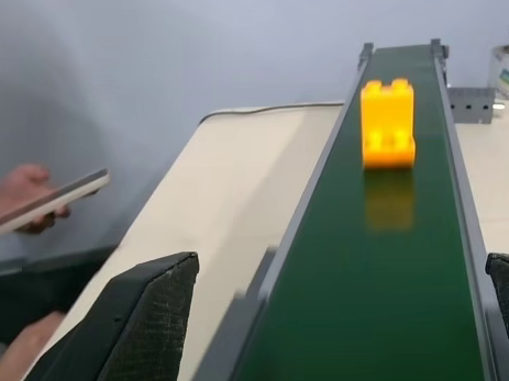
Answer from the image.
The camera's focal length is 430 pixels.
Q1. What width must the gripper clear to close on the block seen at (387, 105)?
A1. 1.1 in.

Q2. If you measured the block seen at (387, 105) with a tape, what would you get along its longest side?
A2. 1.8 in.

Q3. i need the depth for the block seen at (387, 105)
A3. 9.5 in.

